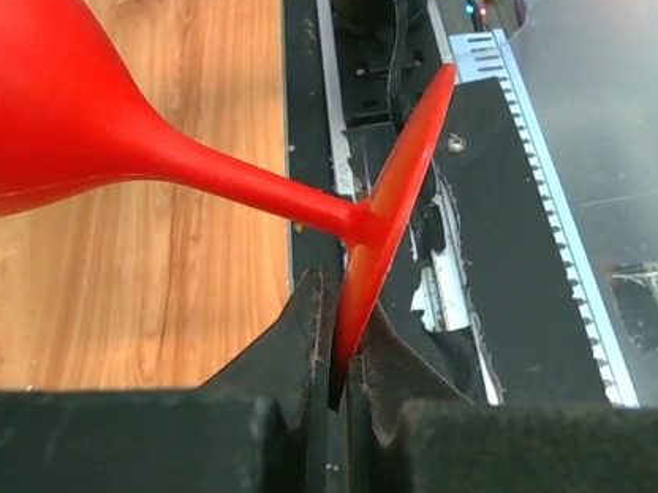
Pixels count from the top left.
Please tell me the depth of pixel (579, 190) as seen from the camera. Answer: 34.7 cm.
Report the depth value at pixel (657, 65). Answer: 39.1 cm.
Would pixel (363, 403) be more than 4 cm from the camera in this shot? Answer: Yes.
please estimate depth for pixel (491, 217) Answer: 34.4 cm.
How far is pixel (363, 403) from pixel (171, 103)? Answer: 38.4 cm.
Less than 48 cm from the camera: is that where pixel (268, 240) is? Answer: Yes.
